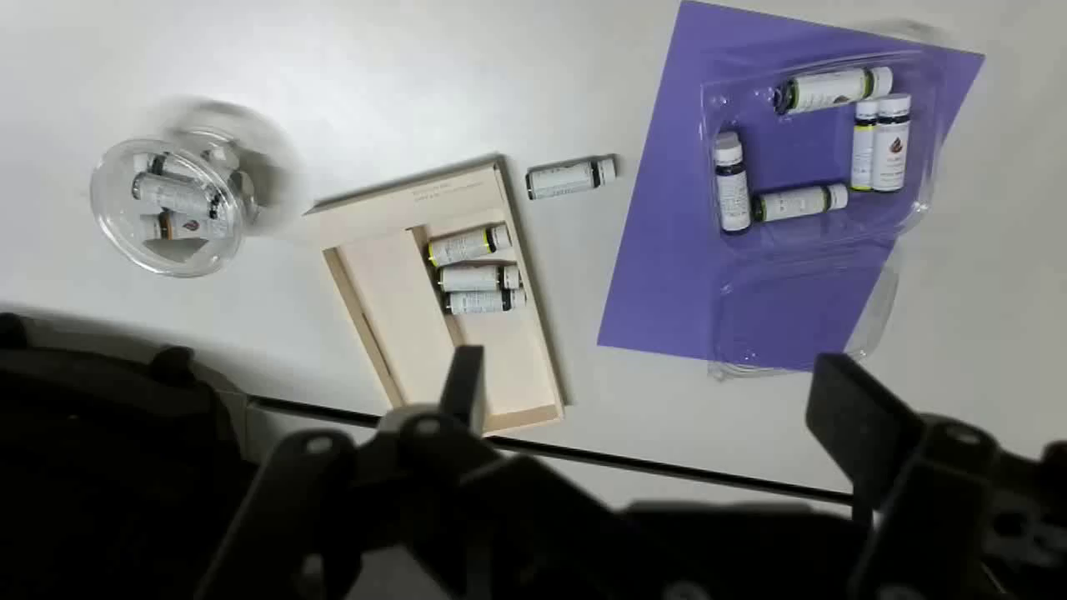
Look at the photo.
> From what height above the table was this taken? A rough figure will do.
The camera is at 0.54 m.
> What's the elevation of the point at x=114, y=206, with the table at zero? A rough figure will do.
Its height is 0.07 m.
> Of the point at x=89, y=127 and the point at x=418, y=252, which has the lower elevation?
It's the point at x=89, y=127.
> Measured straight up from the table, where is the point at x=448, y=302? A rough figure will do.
Its height is 0.02 m.
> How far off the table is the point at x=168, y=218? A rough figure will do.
It's 0.05 m up.
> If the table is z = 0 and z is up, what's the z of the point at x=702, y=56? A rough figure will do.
Its height is 0.00 m.
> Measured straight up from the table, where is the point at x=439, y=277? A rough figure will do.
It's 0.02 m up.
